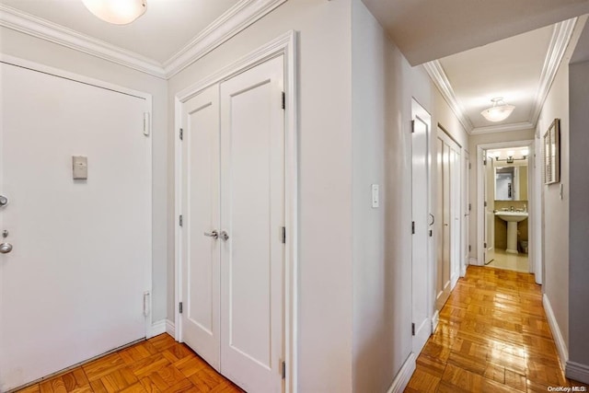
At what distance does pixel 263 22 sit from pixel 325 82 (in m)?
0.61

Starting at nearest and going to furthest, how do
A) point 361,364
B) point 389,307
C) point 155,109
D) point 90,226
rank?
point 361,364 < point 389,307 < point 90,226 < point 155,109

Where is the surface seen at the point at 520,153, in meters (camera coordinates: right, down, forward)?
(4.70, -0.90, 5.46)

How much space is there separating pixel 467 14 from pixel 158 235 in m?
2.53

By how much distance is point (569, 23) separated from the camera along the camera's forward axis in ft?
5.36

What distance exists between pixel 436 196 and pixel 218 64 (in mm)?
2195

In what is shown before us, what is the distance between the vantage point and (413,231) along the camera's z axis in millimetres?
1896

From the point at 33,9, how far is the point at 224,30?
44.0 inches

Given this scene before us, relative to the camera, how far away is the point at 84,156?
6.06 ft

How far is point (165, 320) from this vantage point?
90.1 inches

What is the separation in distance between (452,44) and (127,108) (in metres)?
2.30

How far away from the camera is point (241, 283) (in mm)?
1615

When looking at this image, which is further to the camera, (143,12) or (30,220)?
(30,220)

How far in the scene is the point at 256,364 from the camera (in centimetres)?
153

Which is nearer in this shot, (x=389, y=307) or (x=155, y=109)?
(x=389, y=307)

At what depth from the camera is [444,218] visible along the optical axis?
293cm

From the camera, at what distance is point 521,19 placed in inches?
51.2

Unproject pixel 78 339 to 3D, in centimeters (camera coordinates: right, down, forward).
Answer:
(-151, 100, 184)

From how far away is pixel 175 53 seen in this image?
2057 mm

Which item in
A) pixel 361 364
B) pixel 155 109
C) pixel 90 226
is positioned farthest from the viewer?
pixel 155 109

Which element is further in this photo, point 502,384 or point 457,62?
point 457,62

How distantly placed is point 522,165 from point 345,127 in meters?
6.29

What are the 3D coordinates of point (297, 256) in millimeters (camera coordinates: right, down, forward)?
(16, 303, 1330)
